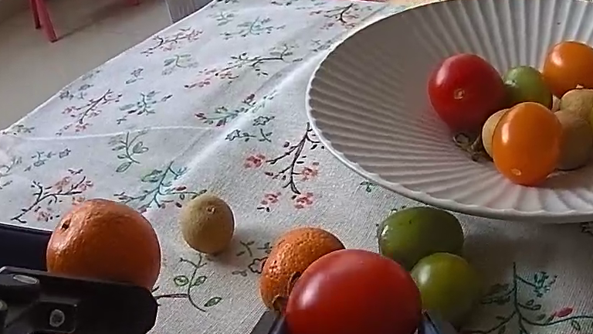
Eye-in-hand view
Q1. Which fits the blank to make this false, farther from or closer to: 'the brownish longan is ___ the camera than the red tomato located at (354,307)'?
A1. closer to

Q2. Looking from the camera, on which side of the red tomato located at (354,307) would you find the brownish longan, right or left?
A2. left

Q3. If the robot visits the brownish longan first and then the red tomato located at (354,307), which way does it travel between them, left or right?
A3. right

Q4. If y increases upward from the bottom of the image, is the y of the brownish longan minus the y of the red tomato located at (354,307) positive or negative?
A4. positive

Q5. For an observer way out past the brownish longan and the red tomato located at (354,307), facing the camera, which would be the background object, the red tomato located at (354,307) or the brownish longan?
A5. the red tomato

